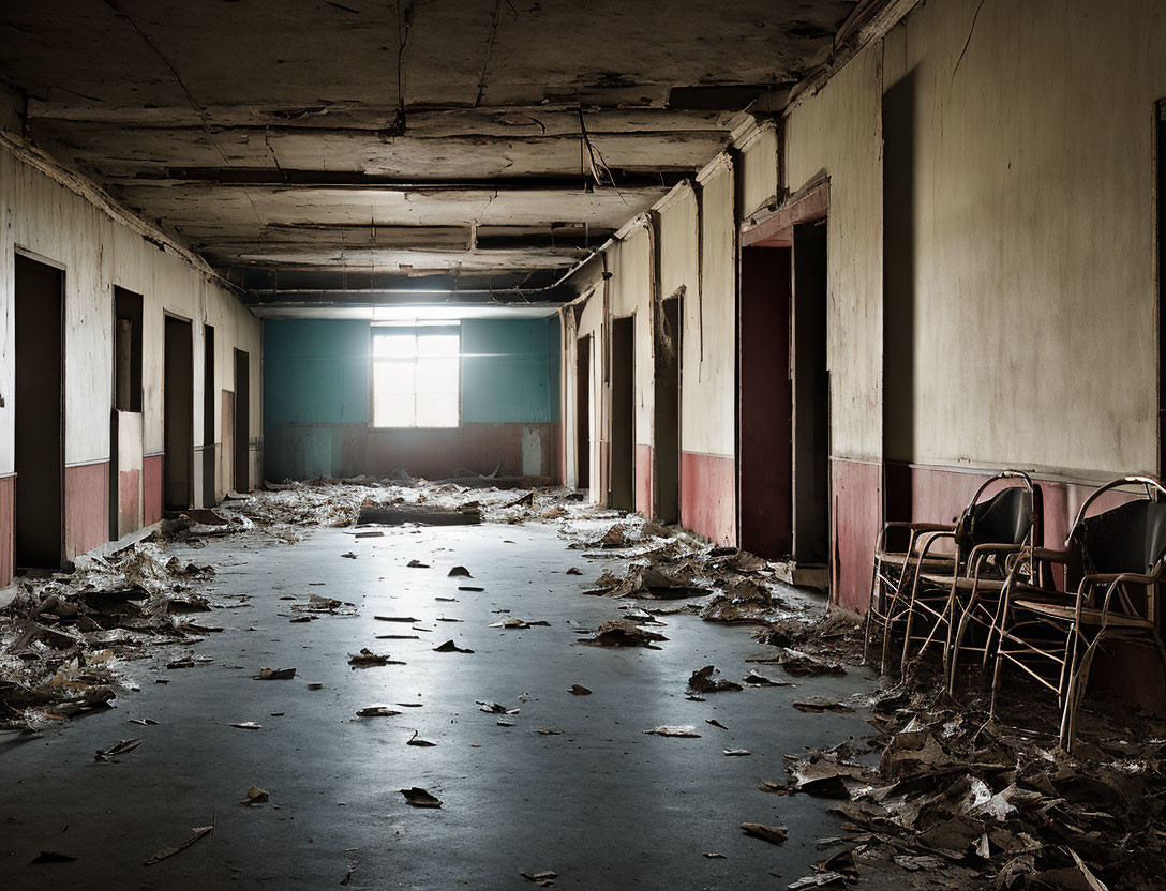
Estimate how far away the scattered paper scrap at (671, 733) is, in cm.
382.2
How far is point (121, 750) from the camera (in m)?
3.605
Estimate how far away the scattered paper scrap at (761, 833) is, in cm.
282.8
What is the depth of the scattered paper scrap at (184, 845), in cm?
274.6
